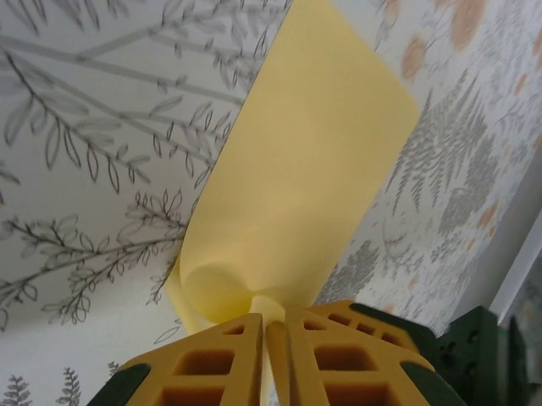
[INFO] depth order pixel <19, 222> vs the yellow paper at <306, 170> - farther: The yellow paper at <306, 170>
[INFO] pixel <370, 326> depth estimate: 5.7 in
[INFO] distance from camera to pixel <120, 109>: 3.0 in
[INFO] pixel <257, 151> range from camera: 4.3 in
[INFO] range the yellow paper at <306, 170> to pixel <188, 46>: 2.6 in
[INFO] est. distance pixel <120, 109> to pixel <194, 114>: 0.8 in
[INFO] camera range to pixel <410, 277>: 11.7 in
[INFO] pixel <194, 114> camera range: 3.5 in
